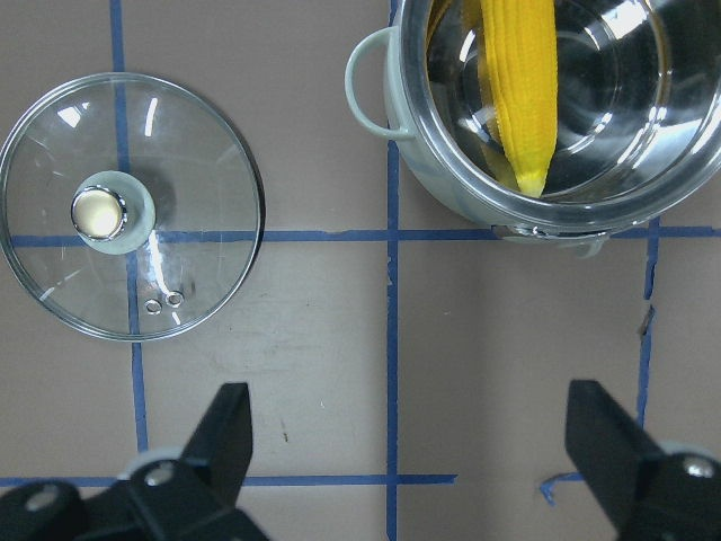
Q1. Left or right: where is the lid at pixel (131, 219) relative to the jaws?
A1. Left.

Q2. sideways move needed to align with the pot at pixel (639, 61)? Roughly is fine.
A2. Right by 191 mm.

Q3. Advance the TCP 420 mm along its approach direction: would it remain short of the pot? Reply YES or NO.
A3. NO.

Q4. Based on the wrist camera, what up or down move of the end effector aligns it with the pot? Roughly is fine.
A4. Up by 144 mm.

Q5. how much up/down does the arm need to go, in the gripper's frame, to face the lid at pixel (131, 219) straight on
Roughly is fine.
A5. Up by 22 mm.

